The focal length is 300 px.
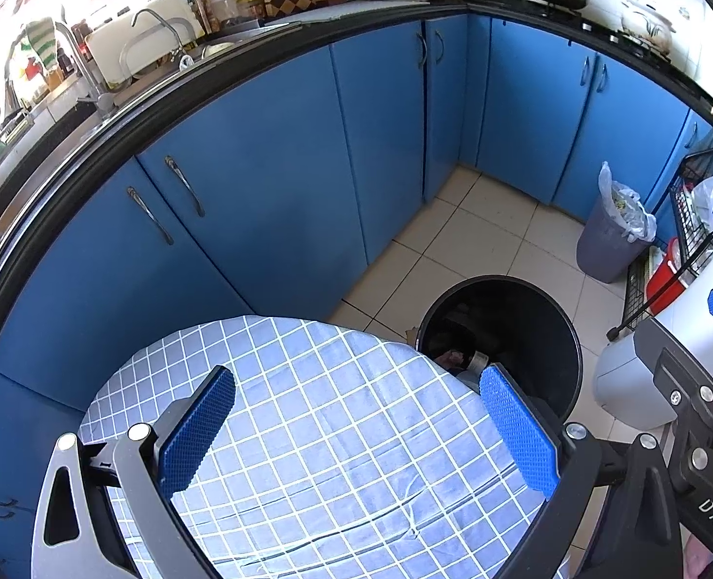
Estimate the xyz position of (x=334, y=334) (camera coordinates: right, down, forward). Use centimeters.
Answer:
(-2.0, 4.1, 27.2)

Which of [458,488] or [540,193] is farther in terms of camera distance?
[540,193]

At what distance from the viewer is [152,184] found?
308 millimetres

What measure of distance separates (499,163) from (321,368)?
1222 millimetres

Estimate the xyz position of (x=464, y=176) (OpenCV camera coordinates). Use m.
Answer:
(0.491, -0.513, 1.238)

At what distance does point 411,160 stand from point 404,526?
0.912 meters

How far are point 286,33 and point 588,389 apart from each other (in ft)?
3.887

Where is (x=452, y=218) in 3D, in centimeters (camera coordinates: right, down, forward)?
(37.4, -27.7, 111.7)

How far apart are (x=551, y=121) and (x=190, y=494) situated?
51.35 inches

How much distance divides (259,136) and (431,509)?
1.691 feet

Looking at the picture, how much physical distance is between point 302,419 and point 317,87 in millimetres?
509

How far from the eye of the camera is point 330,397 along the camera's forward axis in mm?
243

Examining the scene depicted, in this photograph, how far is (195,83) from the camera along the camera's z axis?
27.9 centimetres

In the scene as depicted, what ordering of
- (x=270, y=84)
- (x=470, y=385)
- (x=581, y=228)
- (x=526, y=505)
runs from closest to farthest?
(x=526, y=505)
(x=270, y=84)
(x=470, y=385)
(x=581, y=228)

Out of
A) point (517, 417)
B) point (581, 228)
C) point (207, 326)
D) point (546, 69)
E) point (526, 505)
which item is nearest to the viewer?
point (517, 417)

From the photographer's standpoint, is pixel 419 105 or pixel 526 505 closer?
pixel 526 505

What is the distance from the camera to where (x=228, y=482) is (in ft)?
0.680

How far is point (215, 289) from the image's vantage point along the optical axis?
0.497 m

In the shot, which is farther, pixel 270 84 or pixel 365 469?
pixel 270 84

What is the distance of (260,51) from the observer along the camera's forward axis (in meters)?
0.320

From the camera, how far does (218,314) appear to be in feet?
1.744

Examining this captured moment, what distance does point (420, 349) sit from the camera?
326mm

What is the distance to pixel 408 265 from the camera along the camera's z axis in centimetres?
102.9
